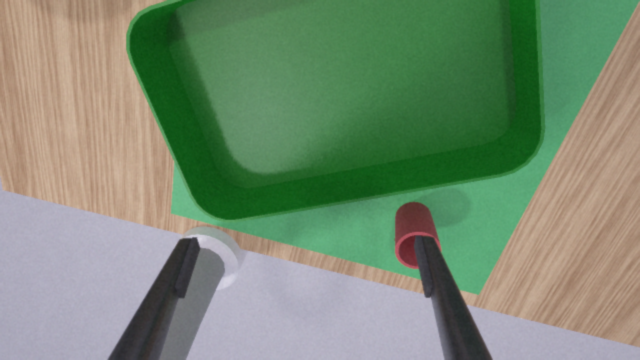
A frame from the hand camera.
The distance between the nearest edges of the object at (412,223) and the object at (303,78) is 5.1 centimetres.
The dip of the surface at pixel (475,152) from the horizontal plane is 90°.
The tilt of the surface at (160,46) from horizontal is 90°.
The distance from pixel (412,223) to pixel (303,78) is 19.0 centimetres.
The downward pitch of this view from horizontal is 62°.
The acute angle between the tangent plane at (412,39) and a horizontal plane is 0°.
